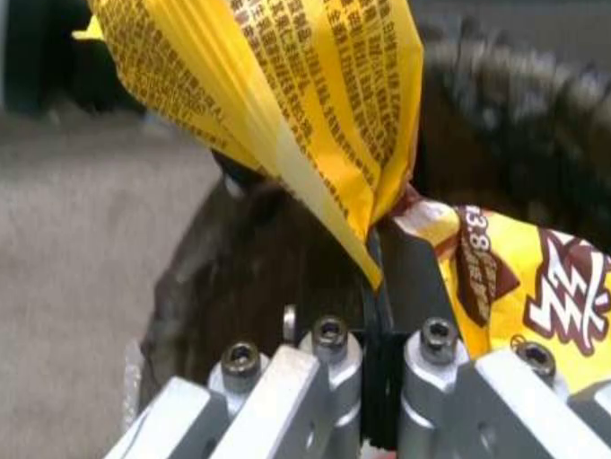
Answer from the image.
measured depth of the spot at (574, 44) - 0.805 m
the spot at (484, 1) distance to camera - 0.743 m
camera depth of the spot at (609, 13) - 0.781 m
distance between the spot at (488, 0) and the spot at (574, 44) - 0.206 m
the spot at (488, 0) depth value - 0.743 m
